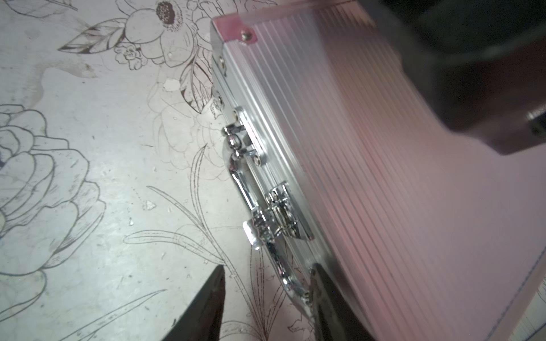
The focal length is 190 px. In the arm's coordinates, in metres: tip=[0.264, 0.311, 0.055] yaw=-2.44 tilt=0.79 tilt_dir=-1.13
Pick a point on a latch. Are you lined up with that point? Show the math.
Latch: at (283, 212)
Going straight down, the gripper lands at: (253, 262)
Gap right in the picture: about 0.006 m
Gap up in the picture: about 0.029 m
Picture right, in the arm's axes = (cos(yaw), sin(yaw)) = (cos(-2.44), sin(-2.44)) = (-0.764, -0.645)
Picture up, in the arm's axes = (-sin(yaw), cos(yaw)) = (0.645, -0.764)
Move = gap right * picture right + gap up * picture up = 0.006 * (-0.764, -0.645) + 0.029 * (0.645, -0.764) = (0.014, -0.026) m
New position = tip + move = (0.264, 0.311) + (0.014, -0.026) = (0.278, 0.285) m
Distance to move = sqrt(0.014^2 + (-0.026)^2) = 0.030 m
Lined up (within 0.02 m)? 0.030 >= 0.02, so no
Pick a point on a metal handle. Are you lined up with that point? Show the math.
Metal handle: at (245, 189)
Going straight down, the gripper lands at: (253, 262)
Gap right in the picture: about -0.010 m
Gap up in the picture: about 0.045 m
Picture right, in the arm's axes = (cos(yaw), sin(yaw)) = (cos(-2.44), sin(-2.44)) = (-0.764, -0.645)
Picture up, in the arm's axes = (-sin(yaw), cos(yaw)) = (0.645, -0.764)
Move = gap right * picture right + gap up * picture up = -0.010 * (-0.764, -0.645) + 0.045 * (0.645, -0.764) = (0.037, -0.028) m
New position = tip + move = (0.264, 0.311) + (0.037, -0.028) = (0.301, 0.283) m
Distance to move = sqrt(0.037^2 + (-0.028)^2) = 0.046 m
Lined up (within 0.02 m)? 0.046 >= 0.02, so no
